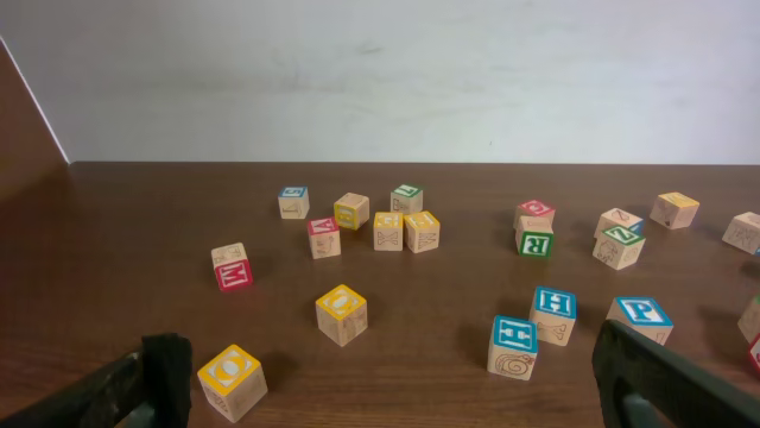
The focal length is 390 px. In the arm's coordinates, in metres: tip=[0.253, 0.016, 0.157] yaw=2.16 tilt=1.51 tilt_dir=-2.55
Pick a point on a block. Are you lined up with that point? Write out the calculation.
Block: at (233, 382)
Where the gripper would land if lowered straight down: below the image
Offset right in the image: about -0.094 m
Offset up in the image: about 0.093 m
Image right, in the arm's axes = (cos(yaw), sin(yaw)) = (cos(2.16), sin(2.16)) = (-0.556, 0.831)
Image up, in the arm's axes = (-sin(yaw), cos(yaw)) = (-0.831, -0.556)
Move = offset right * image right + offset up * image up = -0.094 * (-0.556, 0.831) + 0.093 * (-0.831, -0.556) = (-0.025, -0.130) m
Target = tip + move = (0.253, 0.016) + (-0.025, -0.130) = (0.228, -0.114) m
Distance to move = sqrt((-0.025)^2 + (-0.130)^2) = 0.132 m
Lined up (within 0.02 m)? 0.132 >= 0.02, so no
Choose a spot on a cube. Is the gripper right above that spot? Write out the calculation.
Cube: at (513, 344)
Where the gripper would land if lowered straight down: below the image
Offset right in the image: about 0.094 m
Offset up in the image: about 0.122 m
Image right, in the arm's axes = (cos(yaw), sin(yaw)) = (cos(2.16), sin(2.16)) = (-0.556, 0.831)
Image up, in the arm's axes = (-sin(yaw), cos(yaw)) = (-0.831, -0.556)
Move = offset right * image right + offset up * image up = 0.094 * (-0.556, 0.831) + 0.122 * (-0.831, -0.556) = (-0.154, 0.010) m
Target = tip + move = (0.253, 0.016) + (-0.154, 0.010) = (0.099, 0.026) m
Distance to move = sqrt((-0.154)^2 + 0.010^2) = 0.154 m
Lined up (within 0.02 m)? 0.154 >= 0.02, so no
